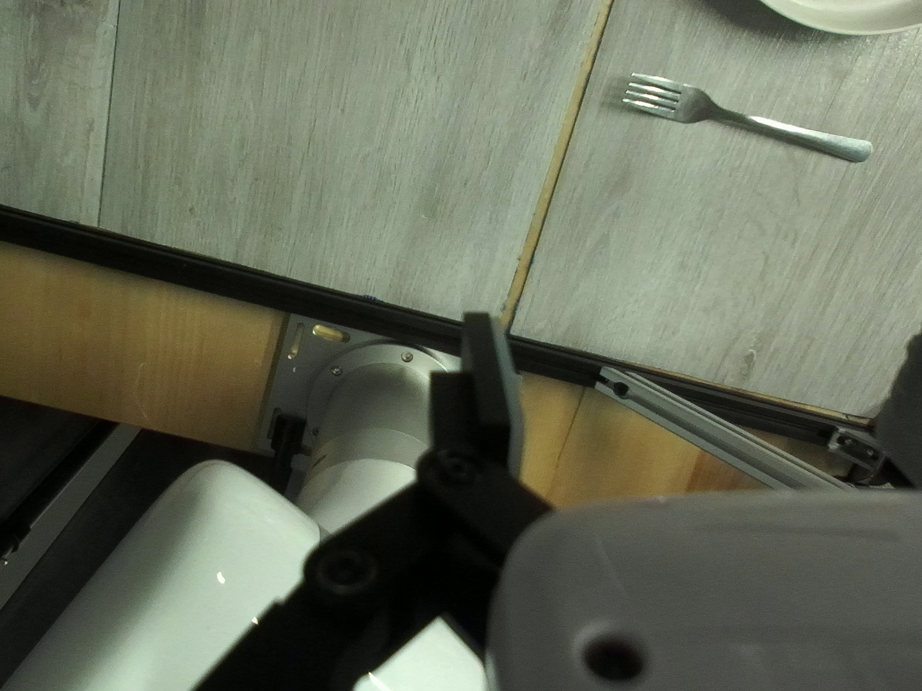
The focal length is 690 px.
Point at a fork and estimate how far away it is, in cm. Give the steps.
Location: (661, 96)
Edge pixels: (628, 87), (868, 156)
Size in pixels = sqrt((868 - 628)^2 + (156 - 87)^2) = 250 px
True size: about 17.4 cm
Distance from the camera = focal length * true size / size in pixels = 690 * 17.4 / 250 = 48.0 cm
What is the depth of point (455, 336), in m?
0.521
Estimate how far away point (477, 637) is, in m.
0.104
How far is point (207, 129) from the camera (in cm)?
48.1
